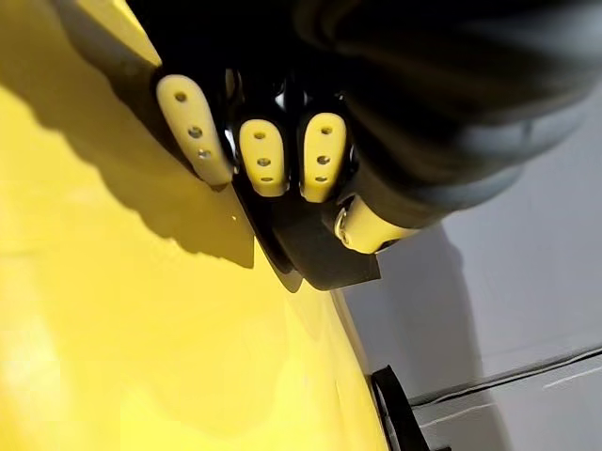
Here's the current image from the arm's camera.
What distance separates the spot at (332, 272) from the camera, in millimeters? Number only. 162
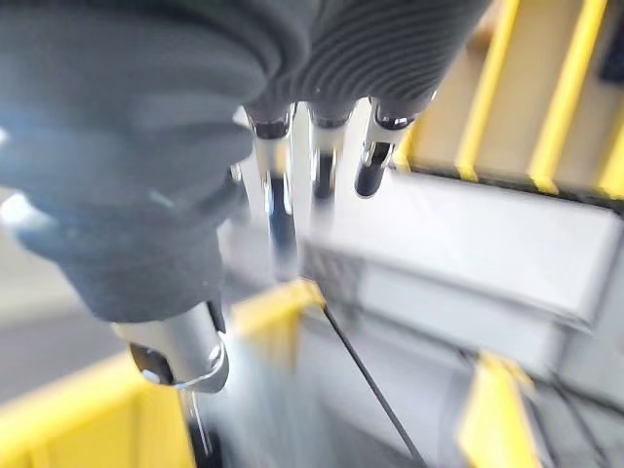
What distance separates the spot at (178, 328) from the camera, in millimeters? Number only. 84
